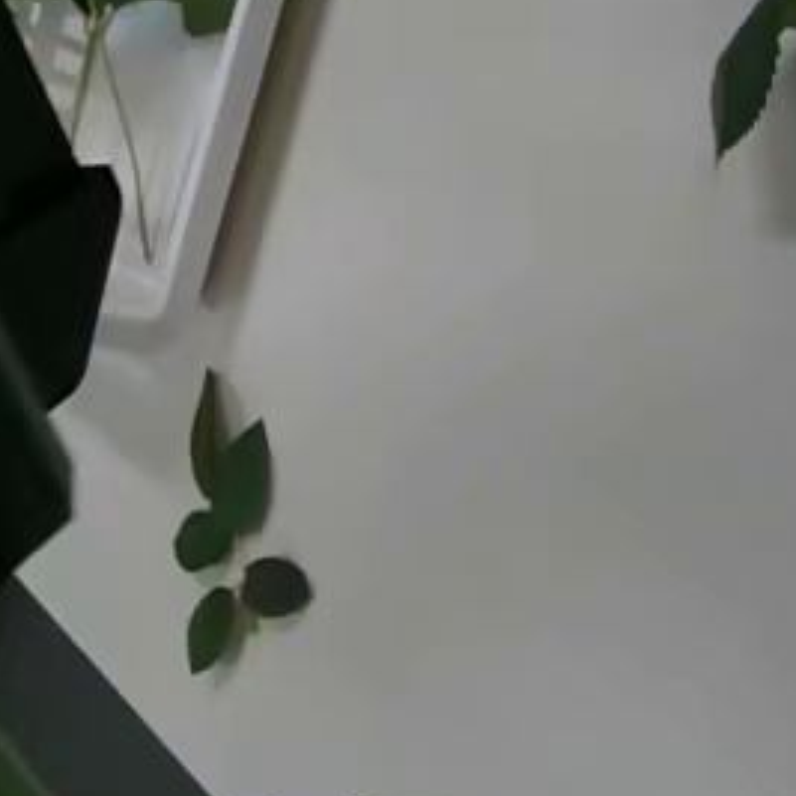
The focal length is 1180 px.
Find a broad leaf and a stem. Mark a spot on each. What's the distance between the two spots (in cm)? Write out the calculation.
Broad leaf: at (266, 585), depth ≈ 55.0 cm
Stem: at (117, 102), depth ≈ 80.6 cm
Offset in the image plane ≈ 28.4 cm
Depth offset = 80.6 - 55.0 = 25.6 cm
Distance = √(offset in the image plane² + depth offset²) = √(28.4² + 25.6²) = 38.2 cm
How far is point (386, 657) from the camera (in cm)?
47.8
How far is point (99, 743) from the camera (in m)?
2.263
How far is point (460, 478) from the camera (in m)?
0.465
